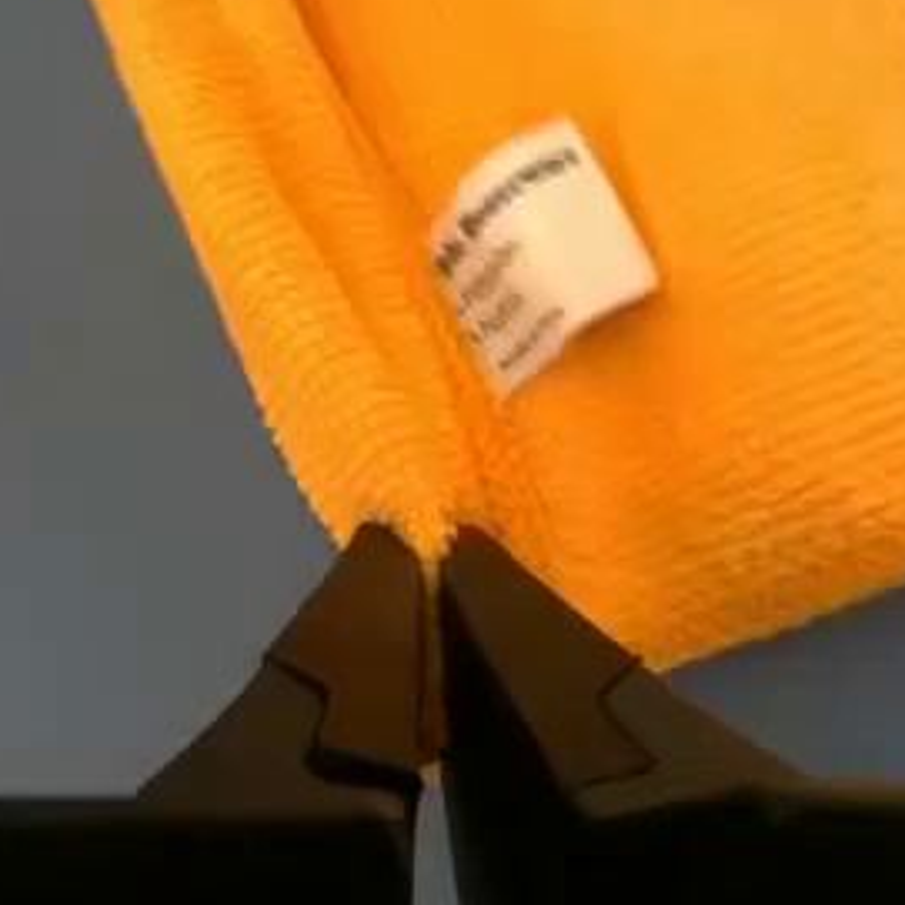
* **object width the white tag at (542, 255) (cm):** 2.2
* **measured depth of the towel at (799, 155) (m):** 0.118
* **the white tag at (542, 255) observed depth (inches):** 4.7
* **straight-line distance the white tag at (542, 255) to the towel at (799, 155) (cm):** 3.0
